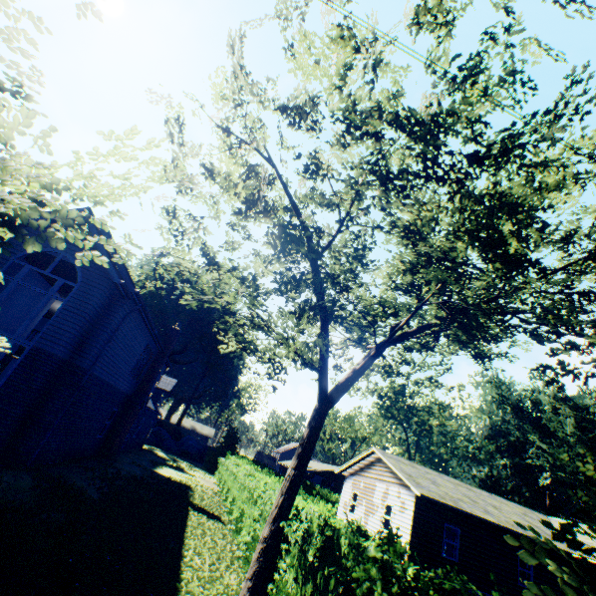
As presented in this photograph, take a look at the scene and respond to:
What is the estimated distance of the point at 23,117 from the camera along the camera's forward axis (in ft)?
5.98

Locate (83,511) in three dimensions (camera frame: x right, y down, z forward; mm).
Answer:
(-6427, 6388, 9616)

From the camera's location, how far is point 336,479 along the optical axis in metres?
45.4

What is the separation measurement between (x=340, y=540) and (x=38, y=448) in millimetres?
11127

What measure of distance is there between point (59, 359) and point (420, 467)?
2359 cm

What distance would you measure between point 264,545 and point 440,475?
2060 cm

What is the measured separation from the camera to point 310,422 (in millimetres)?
9386

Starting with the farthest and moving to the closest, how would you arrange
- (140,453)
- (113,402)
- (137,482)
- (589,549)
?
(140,453), (113,402), (137,482), (589,549)

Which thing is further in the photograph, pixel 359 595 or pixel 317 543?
pixel 317 543

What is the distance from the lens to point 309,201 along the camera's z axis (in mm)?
8231

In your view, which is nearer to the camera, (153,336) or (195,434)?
(153,336)

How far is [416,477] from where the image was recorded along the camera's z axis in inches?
792

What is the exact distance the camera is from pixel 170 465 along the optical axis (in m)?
27.6

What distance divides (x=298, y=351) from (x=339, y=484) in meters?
42.9

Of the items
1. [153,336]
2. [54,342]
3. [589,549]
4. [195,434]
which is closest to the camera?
[589,549]

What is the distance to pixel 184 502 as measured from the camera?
51.3 feet

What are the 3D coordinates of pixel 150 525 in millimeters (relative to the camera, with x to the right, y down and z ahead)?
(-4863, 7524, 10627)

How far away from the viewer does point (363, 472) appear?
25.0 meters

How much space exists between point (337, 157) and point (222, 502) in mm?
19849

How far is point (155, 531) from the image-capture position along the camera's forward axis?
10.2 m

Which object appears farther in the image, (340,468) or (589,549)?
(340,468)

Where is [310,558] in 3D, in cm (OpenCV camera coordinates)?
(25, 511, 630)

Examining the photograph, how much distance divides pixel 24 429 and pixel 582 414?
81728 mm
